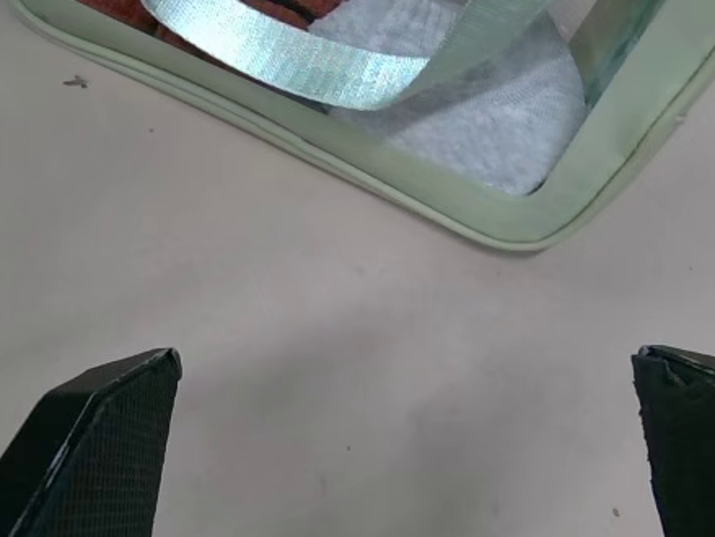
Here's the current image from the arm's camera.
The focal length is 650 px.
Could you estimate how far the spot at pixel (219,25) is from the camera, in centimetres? 22.1 centimetres
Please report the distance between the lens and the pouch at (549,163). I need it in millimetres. 239 millimetres
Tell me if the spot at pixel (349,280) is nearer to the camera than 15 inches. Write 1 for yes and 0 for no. 1
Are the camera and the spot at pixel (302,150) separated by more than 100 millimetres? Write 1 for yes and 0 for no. 1
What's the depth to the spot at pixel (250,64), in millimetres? 223 millimetres
